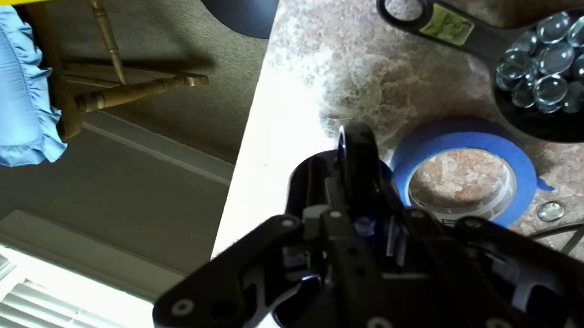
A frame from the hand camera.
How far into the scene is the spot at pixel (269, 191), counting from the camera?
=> The spot at pixel (269, 191) is at a depth of 34.7 centimetres.
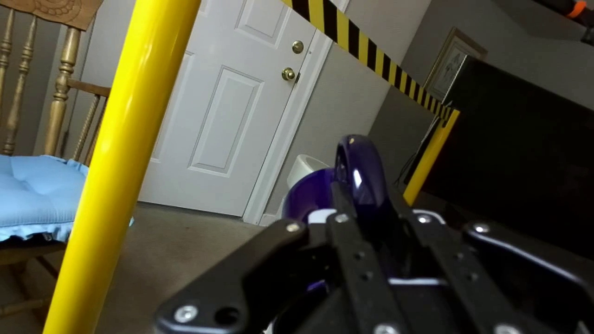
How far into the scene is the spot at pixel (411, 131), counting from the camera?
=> The spot at pixel (411, 131) is at a depth of 254.3 centimetres.
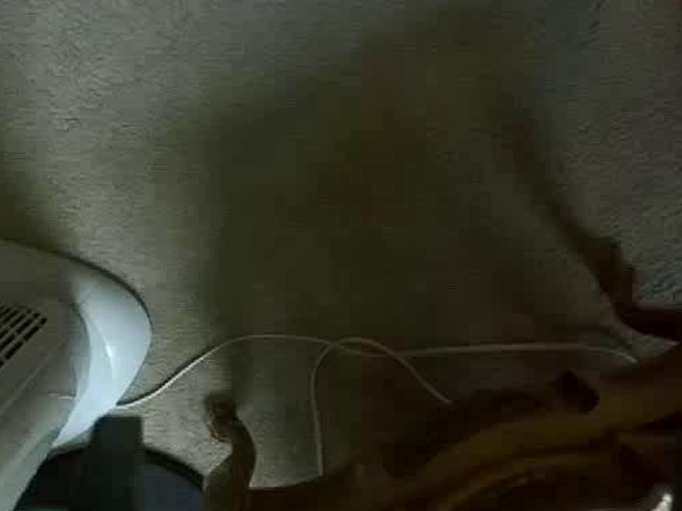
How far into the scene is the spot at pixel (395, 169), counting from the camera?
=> The spot at pixel (395, 169) is at a depth of 120.8 centimetres.
